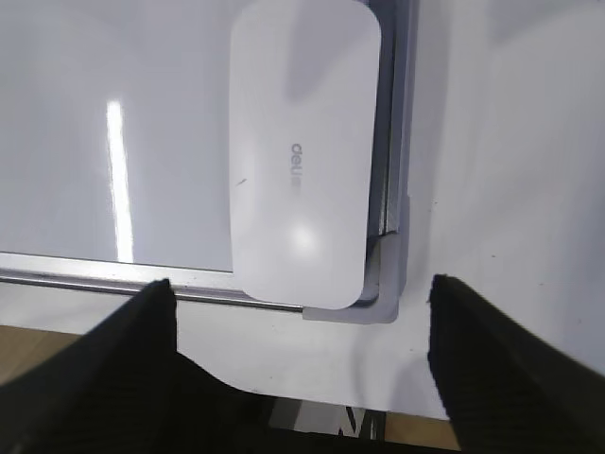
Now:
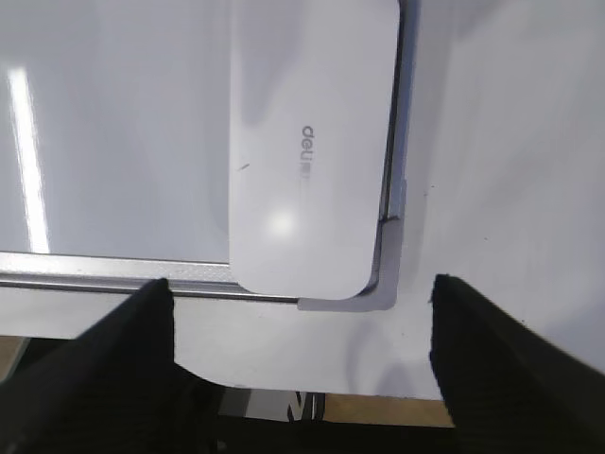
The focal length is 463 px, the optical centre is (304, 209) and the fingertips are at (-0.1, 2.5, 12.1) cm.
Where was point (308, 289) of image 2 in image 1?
[302, 296]
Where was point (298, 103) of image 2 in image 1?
[286, 122]
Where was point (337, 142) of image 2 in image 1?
[323, 157]
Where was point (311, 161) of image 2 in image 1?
[301, 175]
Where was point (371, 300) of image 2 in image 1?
[371, 312]
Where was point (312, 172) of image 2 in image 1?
[302, 186]
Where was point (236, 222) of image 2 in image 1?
[238, 233]
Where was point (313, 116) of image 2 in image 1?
[301, 134]
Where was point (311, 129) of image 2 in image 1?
[299, 146]
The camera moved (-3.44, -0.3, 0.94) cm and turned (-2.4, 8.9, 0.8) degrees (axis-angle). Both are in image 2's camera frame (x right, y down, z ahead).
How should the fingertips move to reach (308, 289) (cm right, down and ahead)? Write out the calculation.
Match in image 1: (302, 296)
Lens distortion: small
Without the rotation = (302, 296) rotated by (2.4, -8.9, -0.8) degrees = (231, 278)
Parallax in x = 231 − 308 = -77 px
Pixels from centre = 231 − 304 = -73 px
Depth = (focal length × move right − pixels from centre × move ahead) / parallax = (463 × (-3.44) − (-73) × 0.94) / (-77) = (-1592.72 − (-68.62)) / (-77) = -1524.1 / (-77) = 19.8 cm
Right of the camera = (x − centre x) × depth / focal length = (308 − 304) × 19.8 / 463 = 0.2 cm
Down from the camera = (y − centre y) × depth / focal length = (289 − 209) × 19.8 / 463 = 3.4 cm
Offset = (right, down, depth) − fingertips = (0.2, 3.4, 19.8) − (-0.1, 2.5, 12.1) = (0.3, 0.9, 7.7) cm
Would the fingertips close on that exact spot? no
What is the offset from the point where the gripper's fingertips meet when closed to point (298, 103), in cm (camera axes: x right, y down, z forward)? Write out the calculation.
Match in image 1: (286, 122)
Lens distortion: small
Without the rotation = (286, 122) rotated by (2.4, -8.9, -0.8) degrees = (211, 101)
Parallax in x = 211 − 298 = -87 px
Pixels from centre = 211 − 304 = -93 px
Depth = (focal length × move right − pixels from centre × move ahead) / parallax = (463 × (-3.44) − (-93) × 0.94) / (-87) = (-1592.72 − (-87.42)) / (-87) = -1505.3 / (-87) = 17.3 cm
Right of the camera = (x − centre x) × depth / focal length = (298 − 304) × 17.3 / 463 = -0.2 cm
Down from the camera = (y − centre y) × depth / focal length = (103 − 209) × 17.3 / 463 = -4.0 cm
Offset = (right, down, depth) − fingertips = (-0.2, -4.0, 17.3) − (-0.1, 2.5, 12.1) = (-0.1, -6.5, 5.2) cm
Would the fingertips close on that exact spot? no
